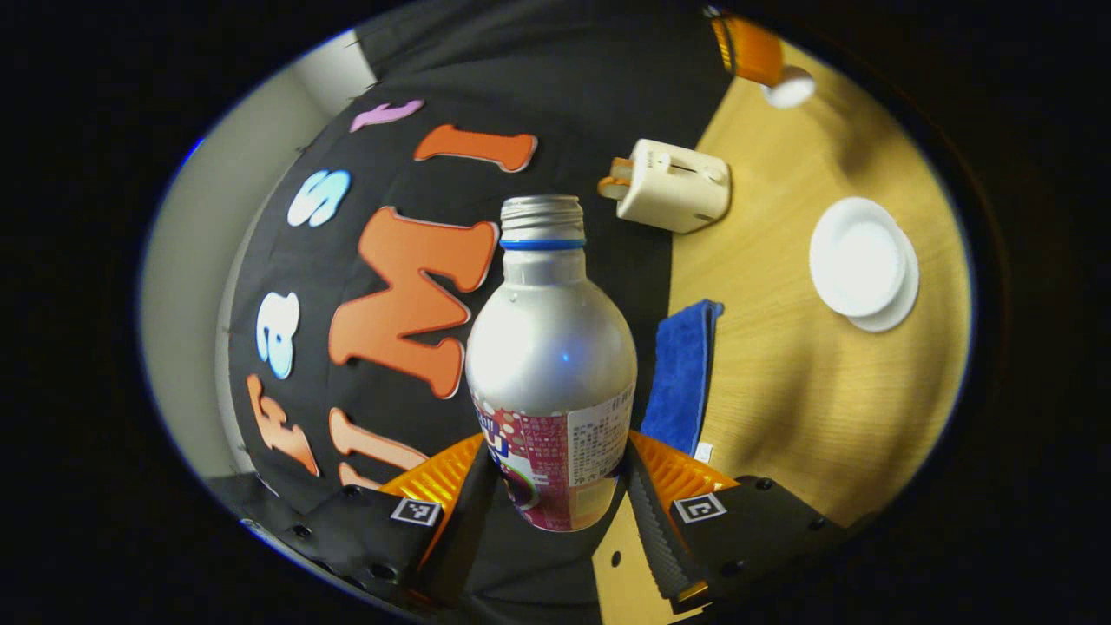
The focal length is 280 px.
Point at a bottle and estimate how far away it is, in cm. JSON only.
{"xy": [549, 341], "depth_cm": 7.9}
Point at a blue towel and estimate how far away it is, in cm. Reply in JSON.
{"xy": [684, 332], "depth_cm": 44.4}
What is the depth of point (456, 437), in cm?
44.5
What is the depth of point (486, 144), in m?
0.588
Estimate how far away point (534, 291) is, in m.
0.084
